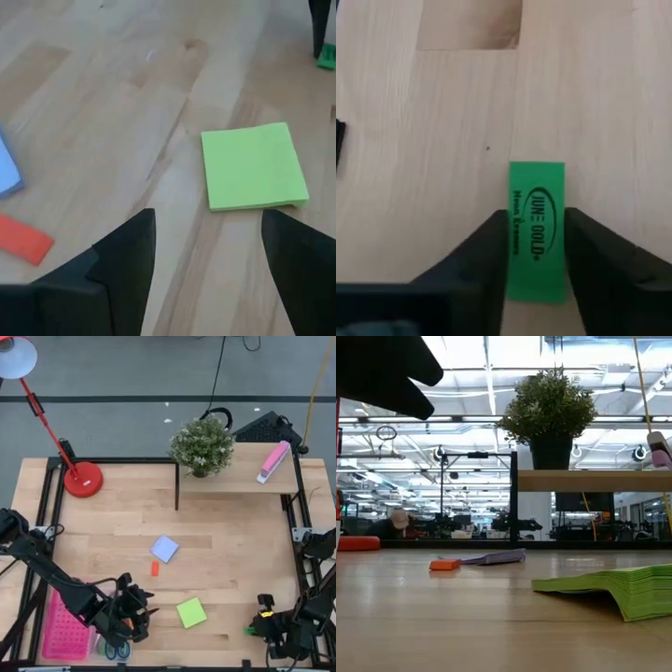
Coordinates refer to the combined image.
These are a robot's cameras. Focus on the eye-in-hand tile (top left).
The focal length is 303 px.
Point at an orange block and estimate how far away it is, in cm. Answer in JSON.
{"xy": [15, 237], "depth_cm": 20.9}
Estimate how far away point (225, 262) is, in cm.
21.5
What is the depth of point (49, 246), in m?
0.212
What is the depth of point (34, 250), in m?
0.206
